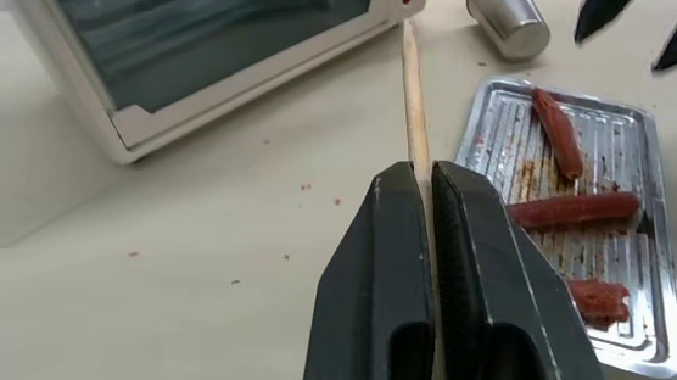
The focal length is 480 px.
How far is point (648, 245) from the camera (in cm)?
28.9
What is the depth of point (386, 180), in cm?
8.4
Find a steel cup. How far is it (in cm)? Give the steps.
Location: (512, 17)
Endpoints: (482, 30), (533, 2)
Apparent span = √((533 − 482)² + (30 − 2)²) = 58 px
True span ≈ 5.3 cm
Depth = focal length × true span ÷ apparent span = 480 × 5.3 ÷ 58 = 43.9 cm
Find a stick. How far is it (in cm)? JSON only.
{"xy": [414, 93], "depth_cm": 13.7}
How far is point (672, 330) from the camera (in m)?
0.247
